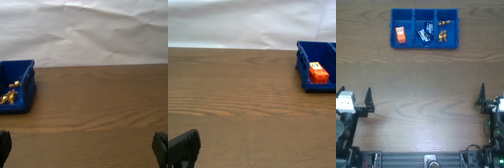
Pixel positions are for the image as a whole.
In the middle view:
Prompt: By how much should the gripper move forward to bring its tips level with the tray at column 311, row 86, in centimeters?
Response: 25.5 centimeters.

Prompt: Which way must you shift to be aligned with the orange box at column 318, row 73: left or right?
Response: Right.

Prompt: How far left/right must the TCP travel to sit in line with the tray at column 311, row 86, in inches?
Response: Right by 3.2 inches.

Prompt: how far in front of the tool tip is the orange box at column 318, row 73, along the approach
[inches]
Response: 11.2 inches.

